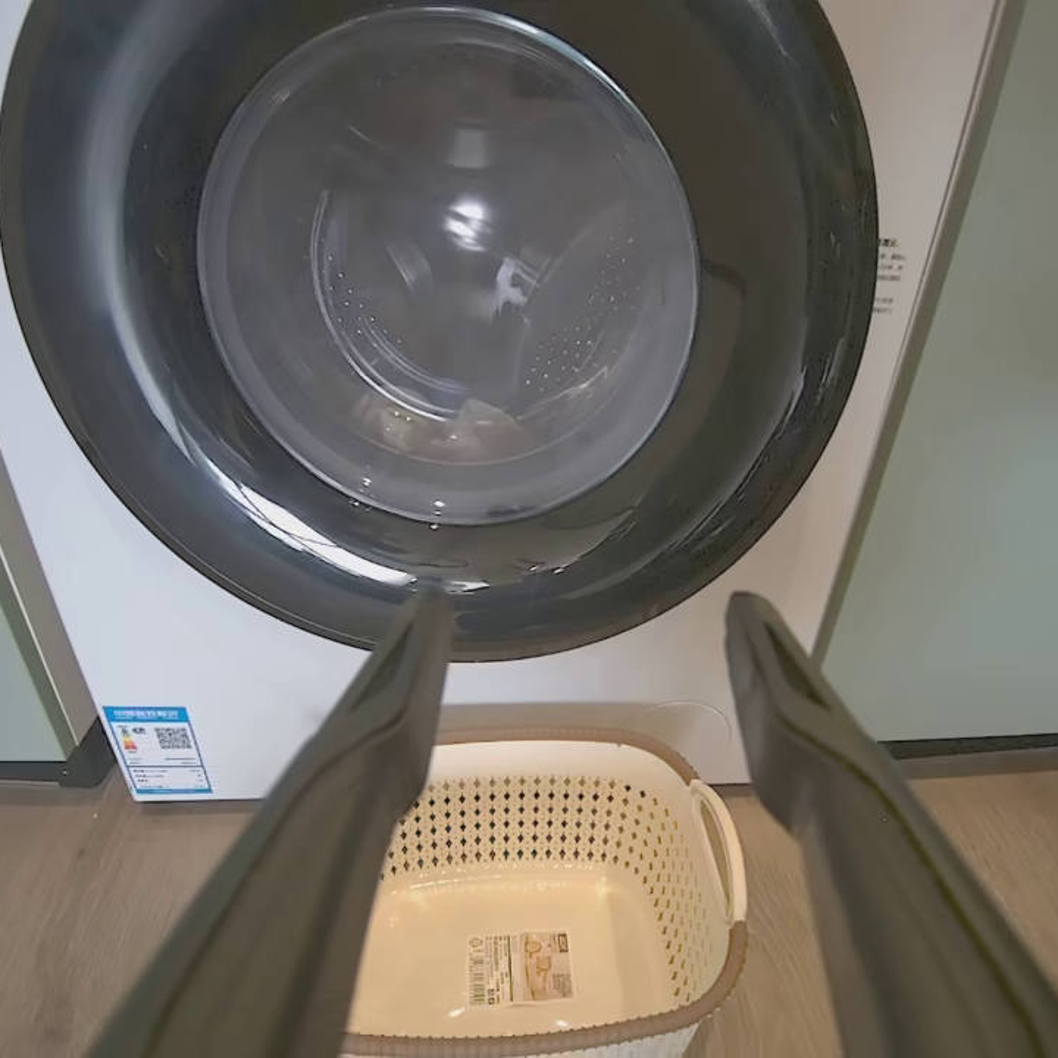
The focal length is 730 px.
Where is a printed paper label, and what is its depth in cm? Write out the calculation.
Location: (519, 974)
Endpoints: (468, 971), (571, 966)
Size in pixels = √((571 - 468)² + (971 - 966)²) = 103 px
True size ≈ 7.6 cm
Distance = focal length × true size / size in pixels = 730 × 7.6 / 103 = 53.9 cm
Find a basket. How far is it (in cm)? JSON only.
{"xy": [559, 905], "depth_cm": 58.1}
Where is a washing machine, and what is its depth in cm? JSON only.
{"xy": [428, 276], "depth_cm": 44.2}
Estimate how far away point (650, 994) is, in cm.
52.3
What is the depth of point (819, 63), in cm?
35.5
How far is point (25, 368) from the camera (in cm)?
42.4
